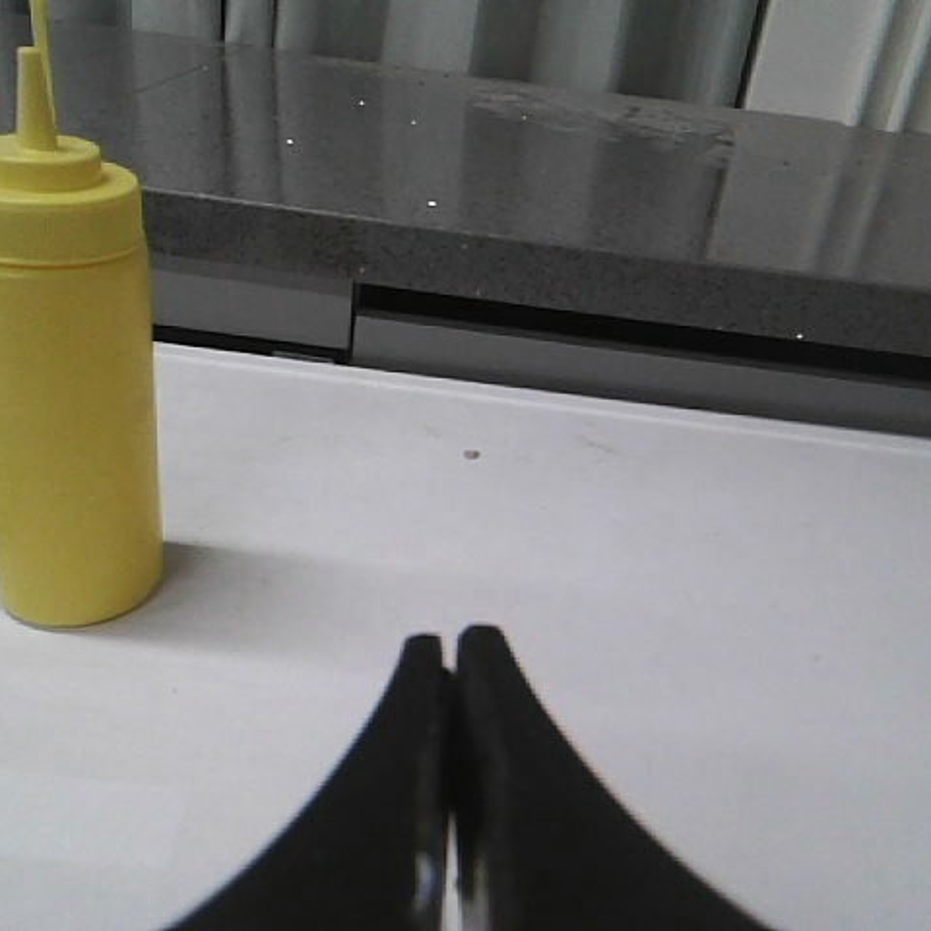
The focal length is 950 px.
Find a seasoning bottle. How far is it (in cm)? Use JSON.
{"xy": [41, 222], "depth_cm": 28.8}
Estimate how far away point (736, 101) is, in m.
1.076
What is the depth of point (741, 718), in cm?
35.7
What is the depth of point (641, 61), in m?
1.079
